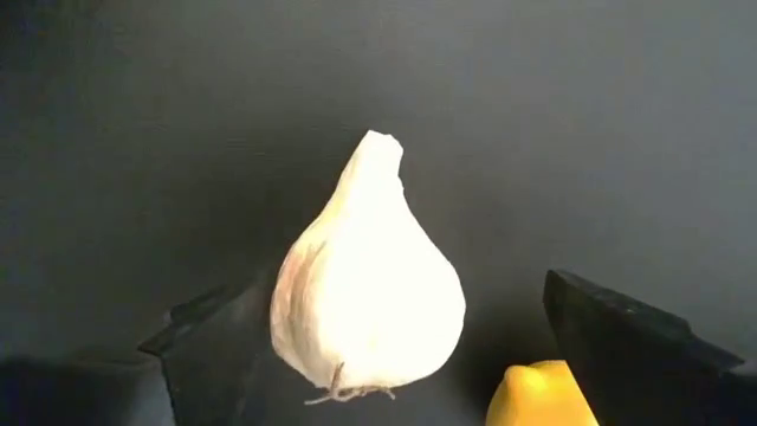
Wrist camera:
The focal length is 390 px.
<question>In this image, which way should the gripper move vertically to get farther from the yellow pepper? Answer up or down.</question>
<answer>up</answer>
<question>Assuming the yellow pepper stays put, should the white garlic be carried down or up in the picture to reach it?</question>
<answer>down</answer>
<question>For the white garlic to end up at the yellow pepper, does it shift right or left?</question>
<answer>right</answer>
